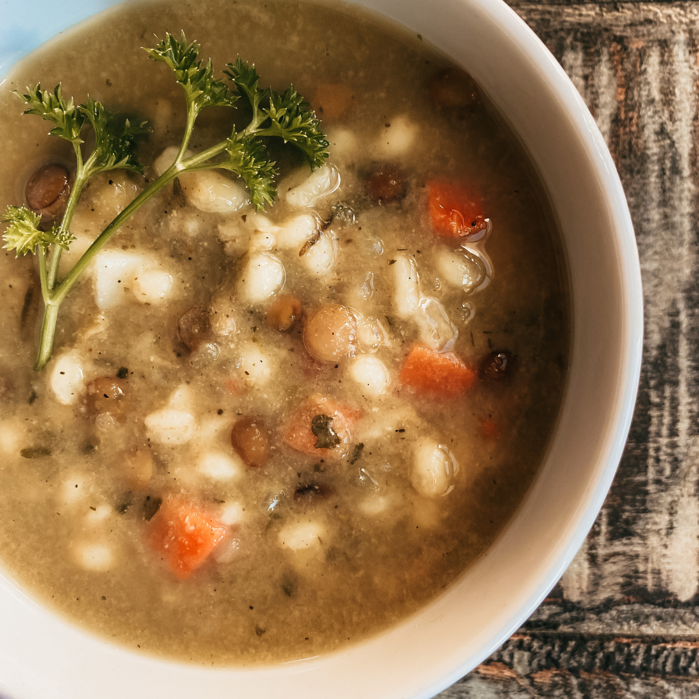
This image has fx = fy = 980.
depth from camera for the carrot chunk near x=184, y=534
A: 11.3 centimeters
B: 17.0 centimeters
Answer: B
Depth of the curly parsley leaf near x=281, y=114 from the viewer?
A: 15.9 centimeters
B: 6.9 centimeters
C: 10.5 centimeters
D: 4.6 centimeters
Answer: A
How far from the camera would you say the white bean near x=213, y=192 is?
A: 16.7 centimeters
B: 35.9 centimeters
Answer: A
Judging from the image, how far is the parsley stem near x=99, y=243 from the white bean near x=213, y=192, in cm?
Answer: 2.1 centimeters
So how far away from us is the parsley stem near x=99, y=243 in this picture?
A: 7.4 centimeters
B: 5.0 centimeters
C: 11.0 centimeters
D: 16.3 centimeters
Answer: D
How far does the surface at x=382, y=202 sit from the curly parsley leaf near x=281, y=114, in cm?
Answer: 2.3 centimeters
